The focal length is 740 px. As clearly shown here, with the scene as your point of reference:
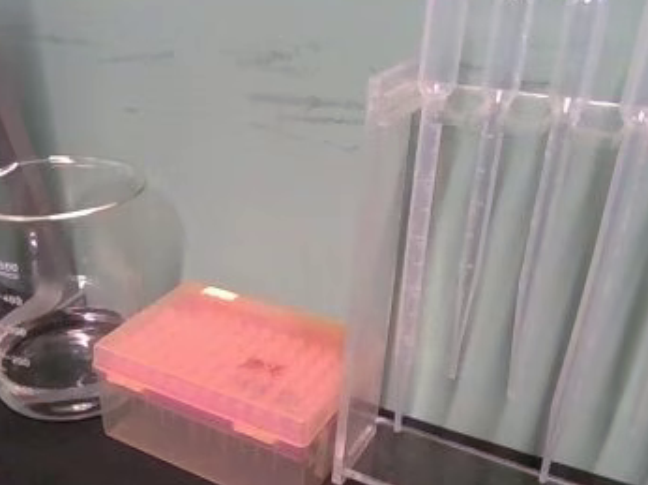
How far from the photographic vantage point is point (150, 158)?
16.14 inches

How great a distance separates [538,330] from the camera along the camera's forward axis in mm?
353

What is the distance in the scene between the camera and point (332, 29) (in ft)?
1.120

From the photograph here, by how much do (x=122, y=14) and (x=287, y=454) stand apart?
0.240 meters

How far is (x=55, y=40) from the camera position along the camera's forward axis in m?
0.406

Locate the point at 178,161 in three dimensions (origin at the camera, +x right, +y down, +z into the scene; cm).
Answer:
(-8.0, -4.4, 40.3)

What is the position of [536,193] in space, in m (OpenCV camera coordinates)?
(0.090, -0.020, 0.330)

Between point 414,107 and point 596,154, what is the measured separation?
0.258 feet

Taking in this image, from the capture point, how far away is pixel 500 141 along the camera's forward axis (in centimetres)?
32.4

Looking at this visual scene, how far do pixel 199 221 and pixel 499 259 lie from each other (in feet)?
0.536

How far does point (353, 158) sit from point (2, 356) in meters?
0.201

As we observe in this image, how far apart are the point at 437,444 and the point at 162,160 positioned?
8.28 inches

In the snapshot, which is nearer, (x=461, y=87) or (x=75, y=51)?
(x=461, y=87)

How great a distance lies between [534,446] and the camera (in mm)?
374

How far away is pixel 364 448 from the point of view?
366 mm

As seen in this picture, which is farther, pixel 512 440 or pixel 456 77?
pixel 512 440

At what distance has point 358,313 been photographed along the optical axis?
0.337 metres

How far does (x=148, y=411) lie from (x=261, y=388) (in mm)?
59

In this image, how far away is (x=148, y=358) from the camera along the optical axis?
338mm

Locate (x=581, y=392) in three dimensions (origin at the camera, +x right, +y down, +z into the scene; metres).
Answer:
(0.118, 0.070, 0.355)

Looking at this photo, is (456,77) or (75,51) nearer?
(456,77)
